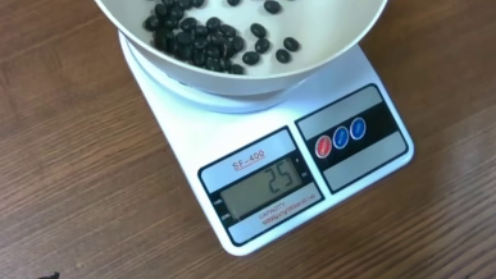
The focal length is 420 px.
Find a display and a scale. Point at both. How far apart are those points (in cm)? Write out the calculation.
Display: at (276, 179), depth ≈ 27.3 cm
Scale: at (282, 152), depth ≈ 27.6 cm
Offset in the image plane ≈ 1.8 cm
Depth offset = 27.6 - 27.3 = 0.3 cm
Distance = sqrt(offset in the image plane^2 + depth offset^2) = sqrt(1.8^2 + 0.3^2) = 1.8 cm
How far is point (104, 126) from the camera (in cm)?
28.3
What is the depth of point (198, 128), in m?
0.267
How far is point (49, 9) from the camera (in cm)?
29.7
